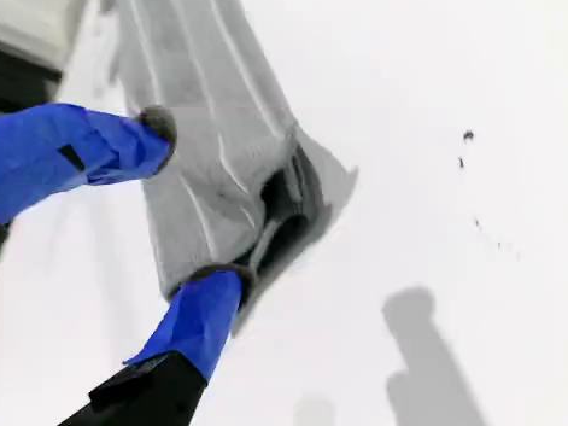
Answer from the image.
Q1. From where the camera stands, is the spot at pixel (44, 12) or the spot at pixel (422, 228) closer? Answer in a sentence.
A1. I'd say the spot at pixel (422, 228).

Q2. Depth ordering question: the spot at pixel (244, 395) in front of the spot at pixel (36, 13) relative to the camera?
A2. Yes

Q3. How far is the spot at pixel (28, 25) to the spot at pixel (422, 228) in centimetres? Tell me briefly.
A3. approx 118.8cm

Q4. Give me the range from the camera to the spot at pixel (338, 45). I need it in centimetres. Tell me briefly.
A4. Maybe 25.8cm.

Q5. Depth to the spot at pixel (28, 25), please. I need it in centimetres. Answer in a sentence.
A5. The spot at pixel (28, 25) sits about 114.8cm away.

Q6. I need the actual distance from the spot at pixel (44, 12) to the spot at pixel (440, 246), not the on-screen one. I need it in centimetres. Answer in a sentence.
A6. It comes to 121.3cm.

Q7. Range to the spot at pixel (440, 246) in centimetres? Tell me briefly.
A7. 18.3cm from the camera.

